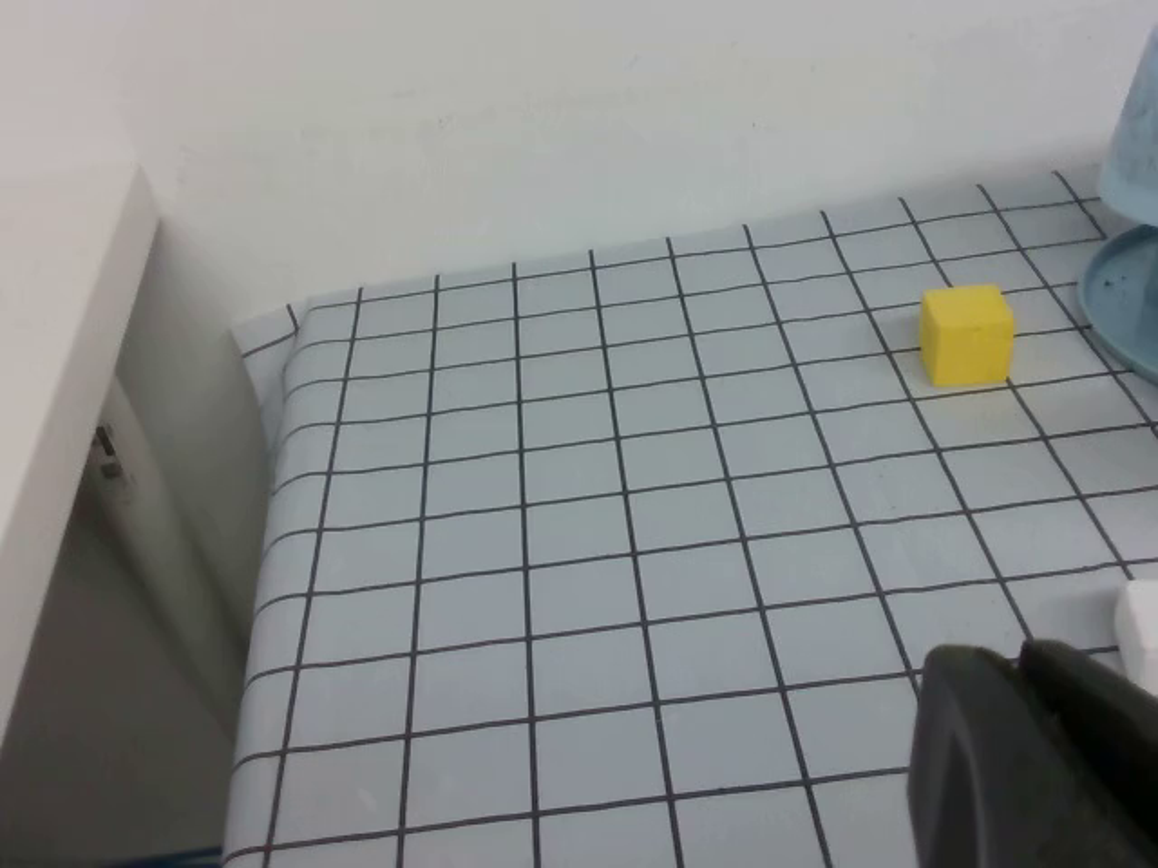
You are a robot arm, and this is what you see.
how wide the yellow block is? A rough figure will do. Reply in plain English.
Answer:
47 mm wide.
How far does the camera sit from the yellow block? A rough figure will do. Reply in plain English.
Answer:
Roughly 560 mm from the viewpoint.
